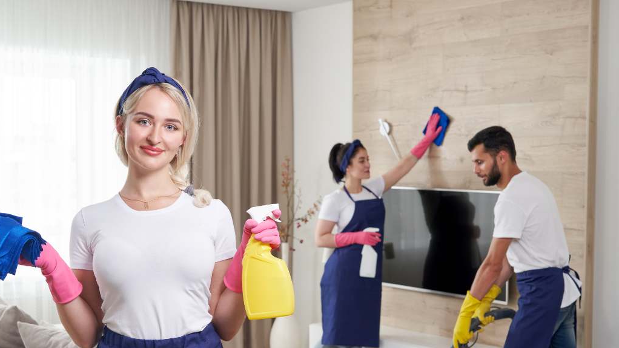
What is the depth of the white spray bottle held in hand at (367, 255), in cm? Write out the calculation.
Edges: (372, 227), (367, 278)
True size ≈ 29.5 cm
Size in pixels = √((372 - 367)² + (278 - 227)²) = 51 px
Focal length ≈ 830 px
Distance = focal length × true size / size in pixels = 830 × 29.5 / 51 = 480.1 cm
